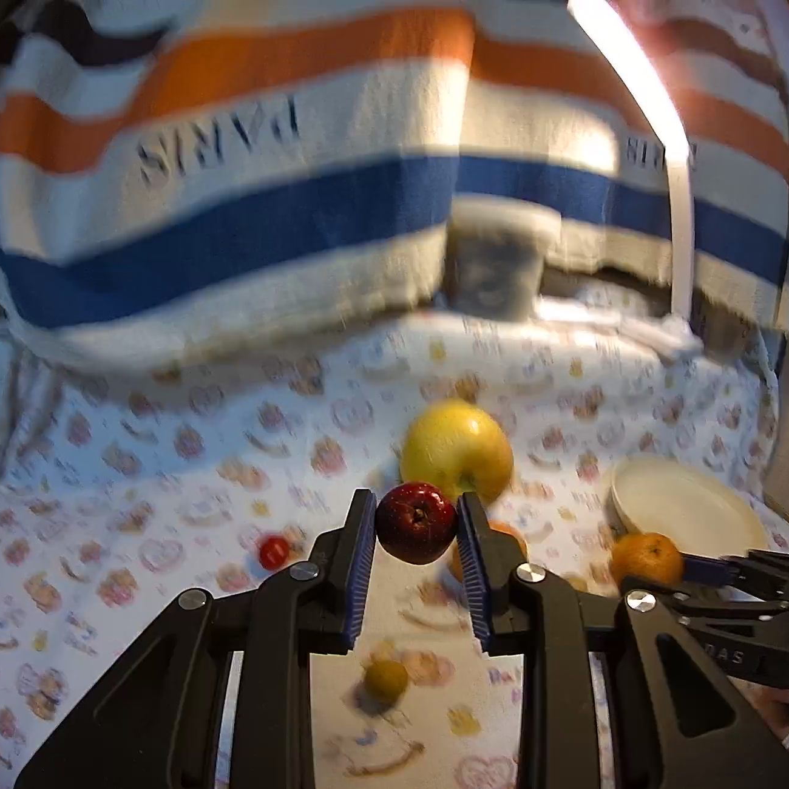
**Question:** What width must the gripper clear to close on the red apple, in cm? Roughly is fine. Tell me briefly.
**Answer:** 3 cm wide.

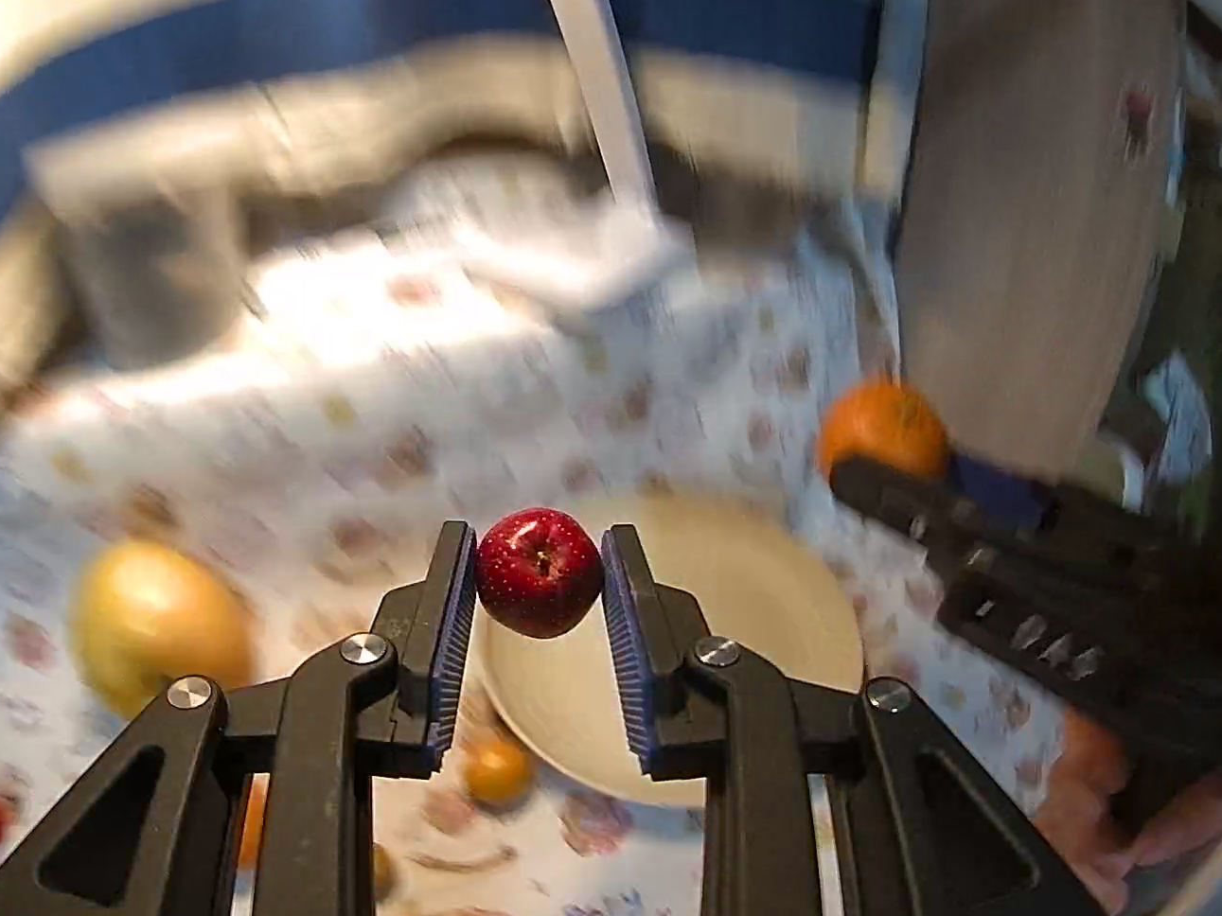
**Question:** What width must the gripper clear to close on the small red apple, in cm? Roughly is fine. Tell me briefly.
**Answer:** 3 cm wide.

